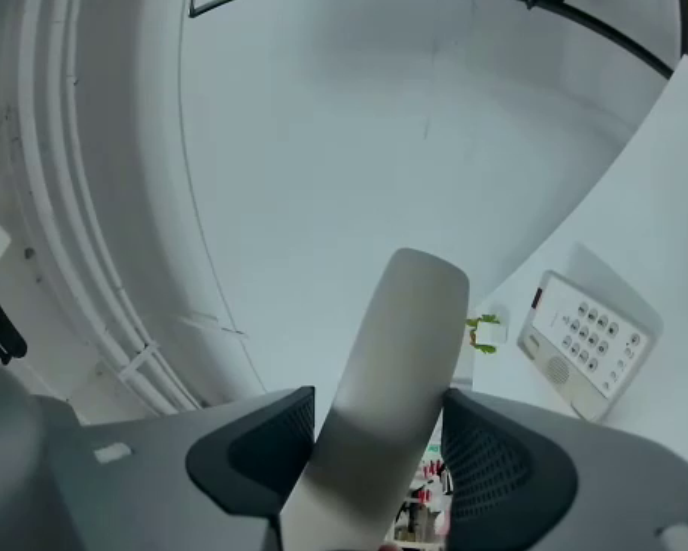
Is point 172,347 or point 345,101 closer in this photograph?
point 345,101

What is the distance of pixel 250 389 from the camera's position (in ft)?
6.75

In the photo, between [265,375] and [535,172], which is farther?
[265,375]

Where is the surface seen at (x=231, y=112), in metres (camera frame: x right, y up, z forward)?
(-0.467, 0.641, 0.770)

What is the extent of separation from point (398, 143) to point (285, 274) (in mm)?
765

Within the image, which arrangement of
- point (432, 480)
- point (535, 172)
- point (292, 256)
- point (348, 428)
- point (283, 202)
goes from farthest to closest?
point (432, 480) > point (292, 256) > point (283, 202) > point (535, 172) > point (348, 428)

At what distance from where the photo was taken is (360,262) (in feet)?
3.12

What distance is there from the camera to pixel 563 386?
22.1 cm

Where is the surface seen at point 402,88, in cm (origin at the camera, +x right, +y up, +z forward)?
(16.0, 58.1, 57.2)

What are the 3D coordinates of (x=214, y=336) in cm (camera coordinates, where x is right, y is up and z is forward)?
(-104.0, -47.5, 170.6)

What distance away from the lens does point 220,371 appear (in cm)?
206.8

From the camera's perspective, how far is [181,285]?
1490mm

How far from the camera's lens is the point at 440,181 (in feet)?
2.25

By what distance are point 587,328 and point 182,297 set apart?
6.768 feet

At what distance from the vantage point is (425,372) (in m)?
0.09

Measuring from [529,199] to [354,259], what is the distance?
70.5 centimetres

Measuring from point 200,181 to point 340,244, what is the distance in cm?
75.0

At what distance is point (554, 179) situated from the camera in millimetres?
534

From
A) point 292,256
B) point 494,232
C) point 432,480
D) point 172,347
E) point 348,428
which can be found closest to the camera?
point 348,428

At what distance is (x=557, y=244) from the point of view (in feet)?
1.11

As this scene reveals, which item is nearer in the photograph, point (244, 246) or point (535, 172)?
point (535, 172)

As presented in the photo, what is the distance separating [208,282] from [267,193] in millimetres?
786

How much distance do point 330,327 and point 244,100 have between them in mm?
1108
